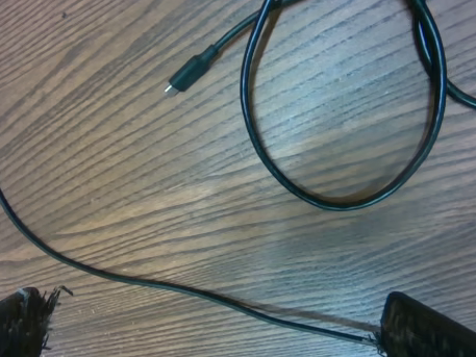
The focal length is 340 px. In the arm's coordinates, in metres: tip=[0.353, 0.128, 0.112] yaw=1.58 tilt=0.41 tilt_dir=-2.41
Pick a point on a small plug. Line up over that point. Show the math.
Small plug: pixel (194, 70)
Where the gripper would land: (274, 217)
Offset right in the image ≈ -0.049 m
Offset up in the image ≈ 0.089 m
Image right, in the arm's axes = (cos(yaw), sin(yaw)) = (cos(1.58), sin(1.58)) = (-0.009, 1.000)
Image up, in the arm's axes = (-sin(yaw), cos(yaw)) = (-1.000, -0.009)
Move = offset right * image right + offset up * image up = -0.049 * (-0.009, 1.000) + 0.089 * (-1.000, -0.009) = (-0.089, -0.050) m
Goal = tip + move = (0.353, 0.128) + (-0.089, -0.050) = (0.264, 0.078) m
Distance to move = sqrt((-0.089)^2 + (-0.050)^2) = 0.102 m
Lined up already (within 0.02 m)? 0.102 >= 0.02, so no
